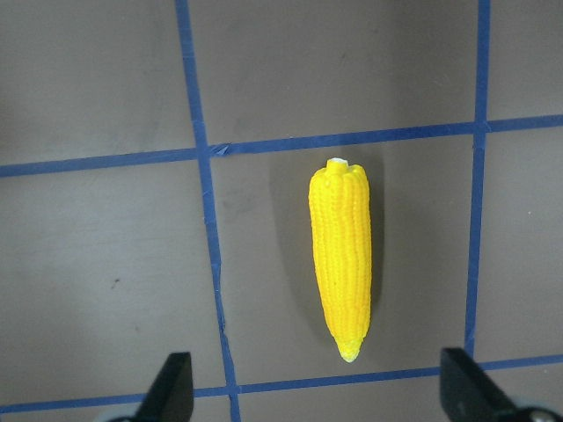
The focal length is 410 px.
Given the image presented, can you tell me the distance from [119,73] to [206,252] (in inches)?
6.55

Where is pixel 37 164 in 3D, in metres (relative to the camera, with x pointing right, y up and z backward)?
(-0.208, 0.040, -0.345)

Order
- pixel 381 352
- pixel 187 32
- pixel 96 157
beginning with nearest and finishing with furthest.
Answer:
pixel 187 32 → pixel 96 157 → pixel 381 352

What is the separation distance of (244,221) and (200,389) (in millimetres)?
183

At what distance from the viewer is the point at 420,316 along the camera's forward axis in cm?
39.5

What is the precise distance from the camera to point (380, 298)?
38.8cm

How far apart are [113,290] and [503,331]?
0.379m

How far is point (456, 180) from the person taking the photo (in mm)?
358

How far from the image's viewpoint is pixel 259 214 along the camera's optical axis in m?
0.362

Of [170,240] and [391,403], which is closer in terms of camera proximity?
[170,240]

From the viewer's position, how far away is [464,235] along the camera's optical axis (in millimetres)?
373

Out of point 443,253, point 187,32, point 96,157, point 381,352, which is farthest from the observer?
point 381,352

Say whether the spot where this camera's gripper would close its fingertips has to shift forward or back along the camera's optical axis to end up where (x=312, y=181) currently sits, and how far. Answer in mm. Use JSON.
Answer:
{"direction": "forward", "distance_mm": 162}

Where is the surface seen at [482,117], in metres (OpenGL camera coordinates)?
(0.168, 0.080, -0.344)

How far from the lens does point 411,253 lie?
376 millimetres

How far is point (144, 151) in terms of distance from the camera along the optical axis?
0.344 metres

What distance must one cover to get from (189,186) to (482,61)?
10.40 inches

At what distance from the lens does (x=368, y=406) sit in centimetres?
42.2

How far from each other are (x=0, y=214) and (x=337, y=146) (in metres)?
0.300

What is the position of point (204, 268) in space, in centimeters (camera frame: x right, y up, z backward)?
(-7.2, -5.2, -37.5)

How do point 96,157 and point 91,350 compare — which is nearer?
point 96,157

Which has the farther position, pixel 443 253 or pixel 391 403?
pixel 391 403

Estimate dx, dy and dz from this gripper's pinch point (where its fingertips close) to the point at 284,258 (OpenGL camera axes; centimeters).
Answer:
(-1.0, 1.5, -21.4)

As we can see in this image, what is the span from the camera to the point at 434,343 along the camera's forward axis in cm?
40.3

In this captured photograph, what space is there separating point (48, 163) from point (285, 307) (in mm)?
244

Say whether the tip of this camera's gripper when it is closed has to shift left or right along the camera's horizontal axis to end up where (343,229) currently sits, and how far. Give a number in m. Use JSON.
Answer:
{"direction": "right", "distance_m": 0.035}

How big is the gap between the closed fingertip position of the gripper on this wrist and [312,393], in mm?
286
